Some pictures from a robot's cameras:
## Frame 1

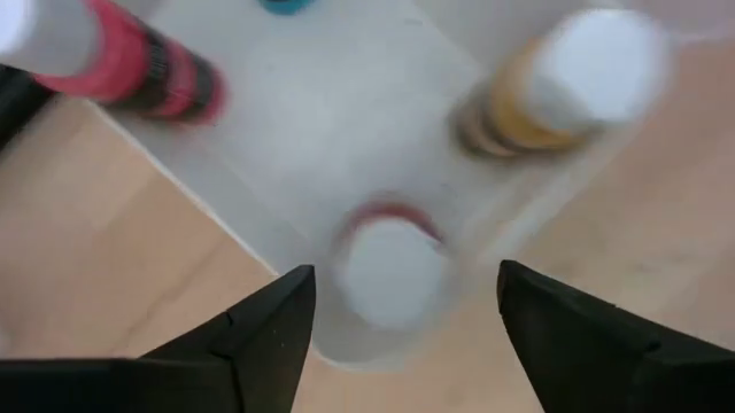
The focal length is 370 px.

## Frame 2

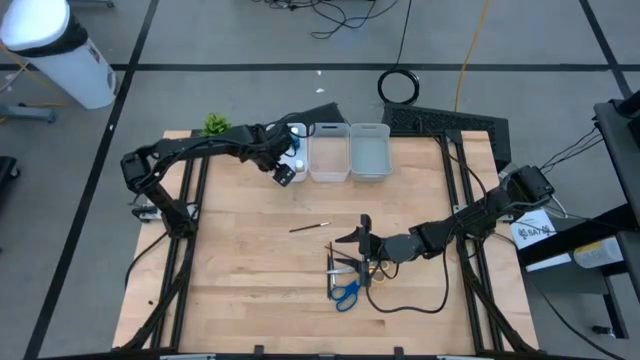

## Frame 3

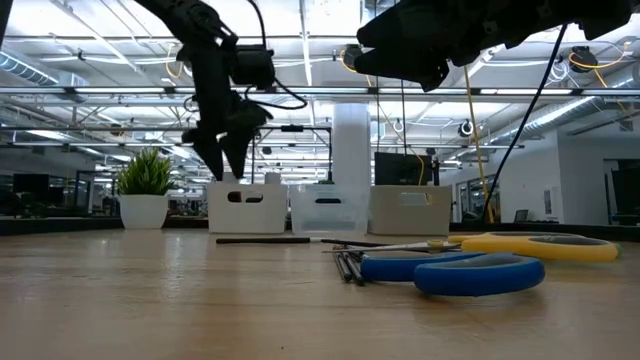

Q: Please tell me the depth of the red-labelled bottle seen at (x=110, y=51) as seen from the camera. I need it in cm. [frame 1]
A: 11.5
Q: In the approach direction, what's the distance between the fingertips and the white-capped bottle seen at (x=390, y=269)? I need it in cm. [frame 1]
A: 1.9
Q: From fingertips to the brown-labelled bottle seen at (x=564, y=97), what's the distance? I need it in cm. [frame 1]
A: 6.3
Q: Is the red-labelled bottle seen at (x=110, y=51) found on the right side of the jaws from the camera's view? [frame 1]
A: nope
